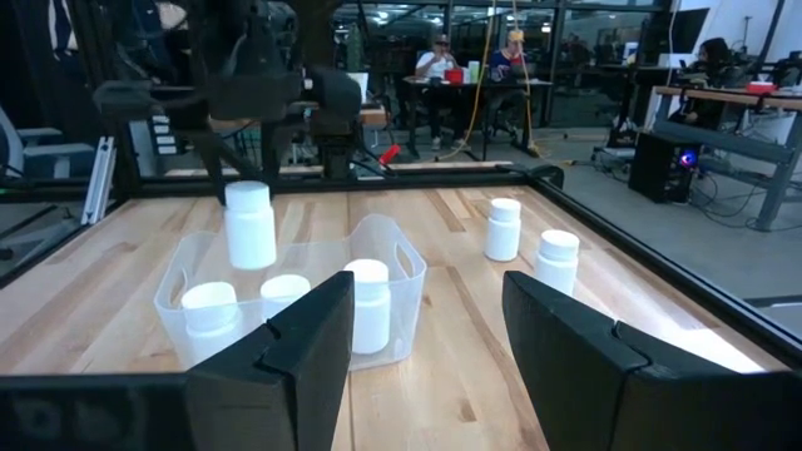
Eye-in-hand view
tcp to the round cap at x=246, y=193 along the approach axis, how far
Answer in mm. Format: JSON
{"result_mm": 225}
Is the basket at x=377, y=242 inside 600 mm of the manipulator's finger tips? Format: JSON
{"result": true}
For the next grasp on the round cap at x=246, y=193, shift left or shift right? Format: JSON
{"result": "left"}
